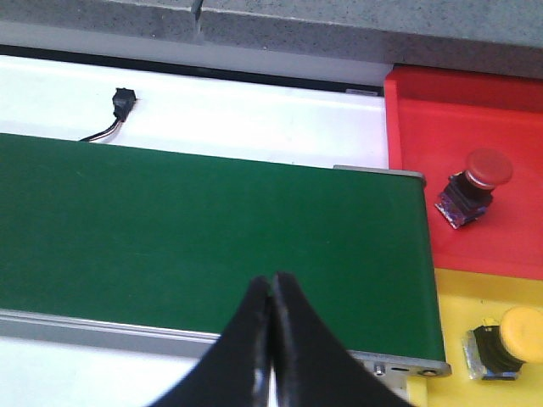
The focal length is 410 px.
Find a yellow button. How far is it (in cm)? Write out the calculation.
Position in the image: (521, 328)
Edge pixels: (521, 307), (521, 359)
Size in the image = 359 − 307 = 52 px
True size ≈ 3.6 cm
Distance = focal length × true size ÷ size in the image = 410 × 3.6 ÷ 52 = 28.4 cm
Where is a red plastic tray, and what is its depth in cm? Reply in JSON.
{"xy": [444, 114], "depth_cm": 48.1}
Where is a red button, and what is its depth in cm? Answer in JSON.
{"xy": [490, 169], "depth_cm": 34.0}
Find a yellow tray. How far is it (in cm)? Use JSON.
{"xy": [472, 297], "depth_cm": 35.3}
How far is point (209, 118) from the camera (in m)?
0.466
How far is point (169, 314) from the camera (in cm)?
27.6
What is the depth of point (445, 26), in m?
0.422
